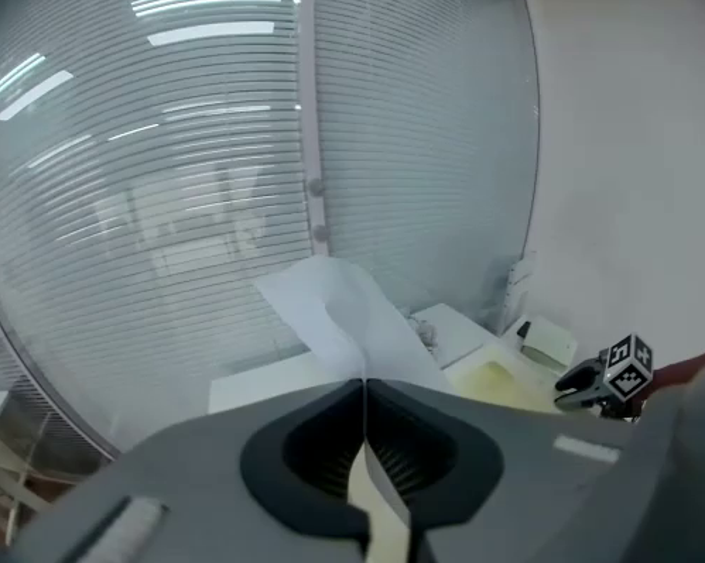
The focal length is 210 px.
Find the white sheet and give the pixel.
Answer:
(344,323)

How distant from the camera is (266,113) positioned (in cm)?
36.6

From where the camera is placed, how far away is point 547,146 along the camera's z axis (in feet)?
2.414

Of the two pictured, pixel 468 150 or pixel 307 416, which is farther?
pixel 468 150

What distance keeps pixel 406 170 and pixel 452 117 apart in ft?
0.874

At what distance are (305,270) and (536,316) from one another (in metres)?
1.510

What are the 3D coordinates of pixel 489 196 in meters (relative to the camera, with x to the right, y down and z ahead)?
(0.547, -0.346, 0.724)

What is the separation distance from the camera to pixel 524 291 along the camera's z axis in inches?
41.70

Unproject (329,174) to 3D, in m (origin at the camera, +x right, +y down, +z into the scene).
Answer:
(-0.057, -0.256, 0.477)

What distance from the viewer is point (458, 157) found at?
1.962ft

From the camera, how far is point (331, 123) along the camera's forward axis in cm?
42.8

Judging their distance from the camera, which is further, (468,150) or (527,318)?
(527,318)

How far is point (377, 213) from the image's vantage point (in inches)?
22.21

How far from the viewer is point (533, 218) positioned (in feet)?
3.043

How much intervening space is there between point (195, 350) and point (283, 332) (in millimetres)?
243

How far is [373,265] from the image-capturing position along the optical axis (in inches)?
24.34

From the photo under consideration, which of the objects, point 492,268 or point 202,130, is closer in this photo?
point 202,130

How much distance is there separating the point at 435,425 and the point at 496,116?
1.020 metres
